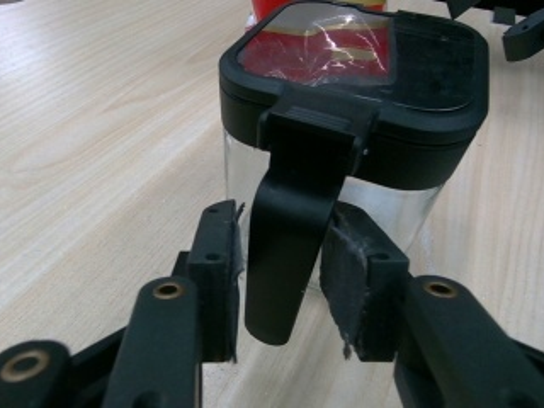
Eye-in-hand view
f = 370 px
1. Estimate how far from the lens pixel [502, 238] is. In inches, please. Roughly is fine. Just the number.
7
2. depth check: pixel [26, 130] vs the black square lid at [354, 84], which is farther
pixel [26, 130]
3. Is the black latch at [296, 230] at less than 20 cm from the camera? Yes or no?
Yes.
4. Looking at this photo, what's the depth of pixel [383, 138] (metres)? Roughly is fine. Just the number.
0.09
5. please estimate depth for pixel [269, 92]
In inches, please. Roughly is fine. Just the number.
4
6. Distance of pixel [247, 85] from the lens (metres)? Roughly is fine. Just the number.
0.10
